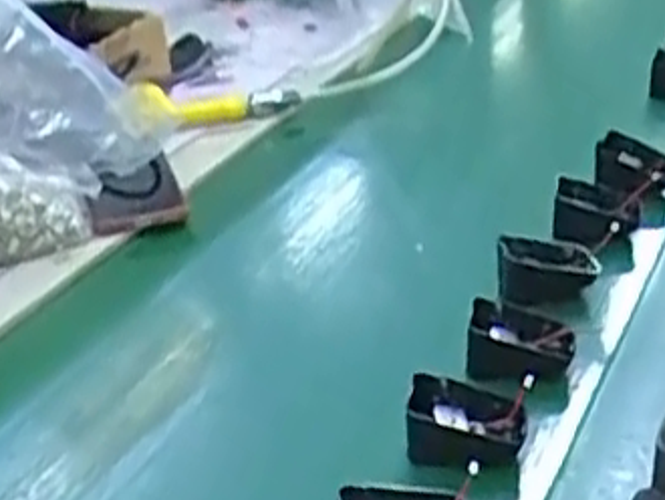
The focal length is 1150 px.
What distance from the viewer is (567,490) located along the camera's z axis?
0.610m

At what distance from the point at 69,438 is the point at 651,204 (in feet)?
1.580

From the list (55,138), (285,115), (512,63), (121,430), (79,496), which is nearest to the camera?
(79,496)

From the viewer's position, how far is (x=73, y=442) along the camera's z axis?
716 millimetres

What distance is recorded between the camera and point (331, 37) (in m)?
1.429

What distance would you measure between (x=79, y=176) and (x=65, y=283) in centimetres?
8.4

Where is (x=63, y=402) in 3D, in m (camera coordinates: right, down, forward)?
(-0.178, 0.101, 0.784)

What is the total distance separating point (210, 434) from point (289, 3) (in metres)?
0.900

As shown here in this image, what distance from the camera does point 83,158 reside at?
0.903 metres

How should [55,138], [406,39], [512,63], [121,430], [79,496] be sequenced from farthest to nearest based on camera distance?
[512,63], [406,39], [55,138], [121,430], [79,496]

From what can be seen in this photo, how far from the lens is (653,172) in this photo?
908mm

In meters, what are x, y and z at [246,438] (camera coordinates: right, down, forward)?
(-0.053, 0.117, 0.721)

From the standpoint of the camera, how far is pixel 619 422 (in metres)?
0.654

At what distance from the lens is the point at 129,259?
36.60 inches

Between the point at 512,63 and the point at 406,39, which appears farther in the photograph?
the point at 512,63

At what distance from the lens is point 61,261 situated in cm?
90.8

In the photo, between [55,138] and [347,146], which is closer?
[55,138]

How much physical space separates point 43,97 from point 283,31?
60.2cm

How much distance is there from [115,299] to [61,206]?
86mm

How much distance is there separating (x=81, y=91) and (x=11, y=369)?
0.687 feet

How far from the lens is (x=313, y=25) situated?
1.426 m

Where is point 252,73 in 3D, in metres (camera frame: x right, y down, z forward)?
(-0.086, -0.192, 1.275)

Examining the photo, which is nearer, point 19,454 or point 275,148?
point 19,454
